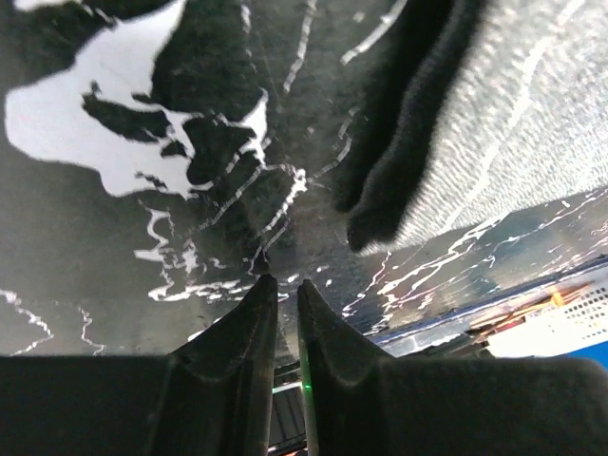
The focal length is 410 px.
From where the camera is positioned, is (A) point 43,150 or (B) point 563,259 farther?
(B) point 563,259

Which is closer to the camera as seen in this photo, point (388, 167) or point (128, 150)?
point (128, 150)

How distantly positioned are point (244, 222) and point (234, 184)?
19 millimetres

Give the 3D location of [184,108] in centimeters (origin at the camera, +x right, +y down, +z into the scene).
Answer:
(-1.9, -1.9, 6.5)

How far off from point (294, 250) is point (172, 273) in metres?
0.039

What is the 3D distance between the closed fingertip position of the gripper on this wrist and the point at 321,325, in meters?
0.055

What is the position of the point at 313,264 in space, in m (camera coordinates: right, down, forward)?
(0.003, 0.014, 0.154)

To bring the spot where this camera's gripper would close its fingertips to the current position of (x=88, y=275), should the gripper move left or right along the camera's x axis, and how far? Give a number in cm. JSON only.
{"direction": "left", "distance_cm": 4.8}

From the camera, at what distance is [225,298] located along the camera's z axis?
0.512 ft

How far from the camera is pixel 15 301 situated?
0.336 feet

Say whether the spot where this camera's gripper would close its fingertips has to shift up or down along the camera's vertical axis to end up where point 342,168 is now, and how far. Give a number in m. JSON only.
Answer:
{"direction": "up", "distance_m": 0.033}

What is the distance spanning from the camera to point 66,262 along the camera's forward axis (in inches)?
3.69

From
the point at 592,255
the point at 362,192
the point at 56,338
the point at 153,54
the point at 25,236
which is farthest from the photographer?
the point at 592,255

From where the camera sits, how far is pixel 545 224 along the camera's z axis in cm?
22.5

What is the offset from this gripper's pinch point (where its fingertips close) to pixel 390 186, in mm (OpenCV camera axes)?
(27, -29, -52)

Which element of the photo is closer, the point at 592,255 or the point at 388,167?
the point at 388,167

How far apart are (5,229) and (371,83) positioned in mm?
74

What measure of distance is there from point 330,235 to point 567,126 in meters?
0.070

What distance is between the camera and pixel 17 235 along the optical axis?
3.11 inches

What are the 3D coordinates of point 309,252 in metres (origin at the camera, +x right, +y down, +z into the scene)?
(0.002, 0.008, 0.141)

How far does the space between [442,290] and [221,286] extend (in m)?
0.207

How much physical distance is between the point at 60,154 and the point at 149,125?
0.015 meters

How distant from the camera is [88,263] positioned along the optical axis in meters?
0.098

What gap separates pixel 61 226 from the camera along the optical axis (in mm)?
81

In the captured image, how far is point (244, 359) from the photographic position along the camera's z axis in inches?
2.89

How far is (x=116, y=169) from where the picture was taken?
0.072 m

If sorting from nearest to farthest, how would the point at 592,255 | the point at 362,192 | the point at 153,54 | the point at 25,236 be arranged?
the point at 153,54 < the point at 25,236 < the point at 362,192 < the point at 592,255
